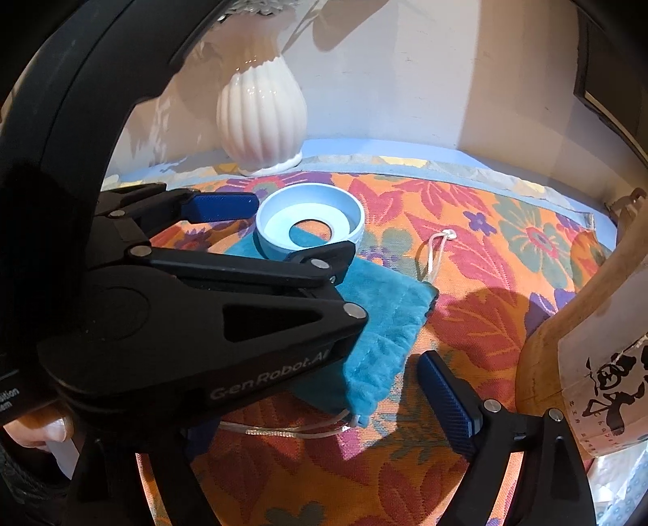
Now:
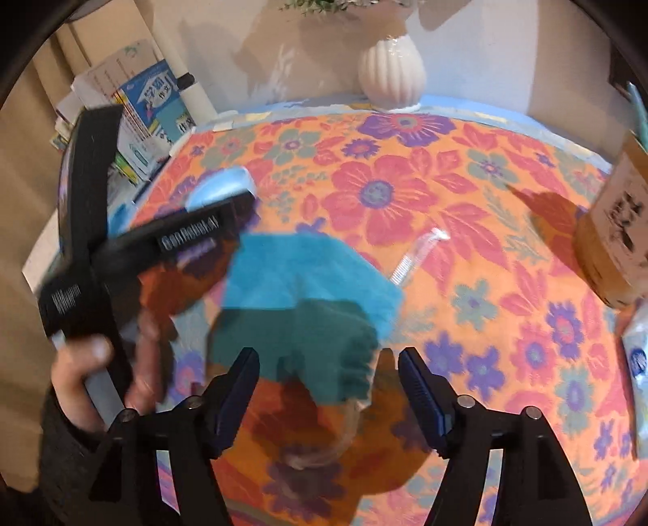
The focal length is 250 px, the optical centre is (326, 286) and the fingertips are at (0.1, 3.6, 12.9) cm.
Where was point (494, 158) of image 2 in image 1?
[388, 241]
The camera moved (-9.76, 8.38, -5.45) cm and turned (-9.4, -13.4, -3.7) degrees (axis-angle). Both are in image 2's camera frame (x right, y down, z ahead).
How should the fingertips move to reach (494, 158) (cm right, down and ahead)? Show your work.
In image 1: (388, 241)
Lens distortion: too large to triangulate
Estimated depth ≈ 19.4 cm
Right of the camera ≈ 17.7 cm
Down from the camera ≈ -13.5 cm
Offset = (right, down, depth) - fingertips = (17.7, -13.5, 19.4) - (0.1, 3.6, 12.9) = (17.6, -17.1, 6.5) cm
Would closing now pinch that exact spot? no
